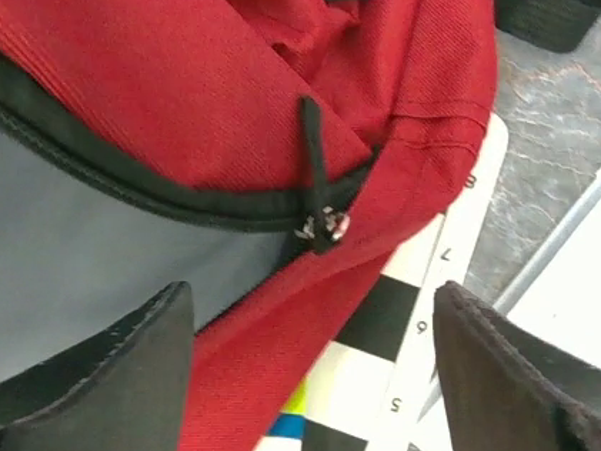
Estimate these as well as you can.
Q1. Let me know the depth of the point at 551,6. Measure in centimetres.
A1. 29.0

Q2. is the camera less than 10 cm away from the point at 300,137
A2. no

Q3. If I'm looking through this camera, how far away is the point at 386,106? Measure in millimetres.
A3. 236

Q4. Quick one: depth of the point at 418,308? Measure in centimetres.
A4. 28.9

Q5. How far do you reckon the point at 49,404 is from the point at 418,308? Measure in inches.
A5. 9.0

